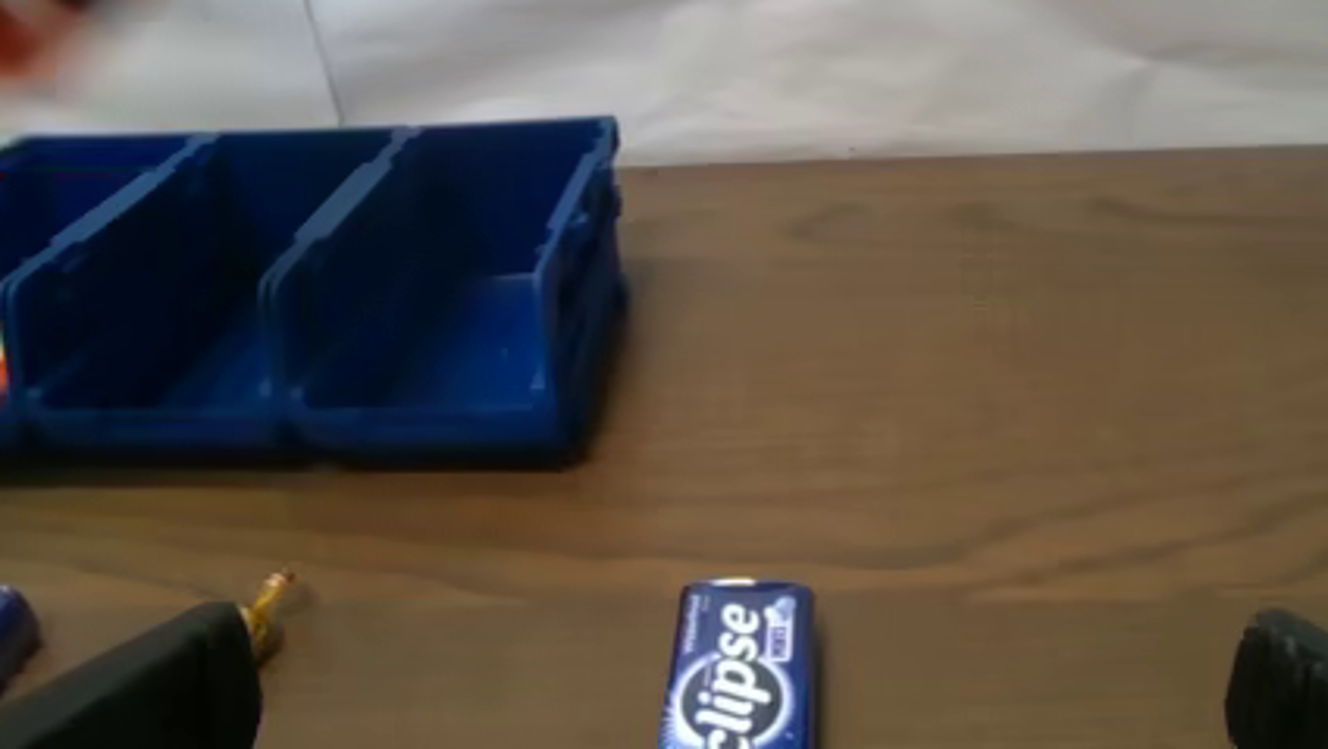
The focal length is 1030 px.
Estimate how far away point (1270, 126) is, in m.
0.581
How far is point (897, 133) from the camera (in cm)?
59.5
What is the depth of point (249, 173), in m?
0.488
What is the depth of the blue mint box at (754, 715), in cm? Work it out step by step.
Actual size ≈ 3.8 cm
Edge pixels: (665, 713), (815, 717)
Size in the image = √((815 - 665)² + (717 - 713)²) = 150 px
Distance = focal length × actual size / size in the image = 1030 × 3.8 / 150 = 26.1 cm
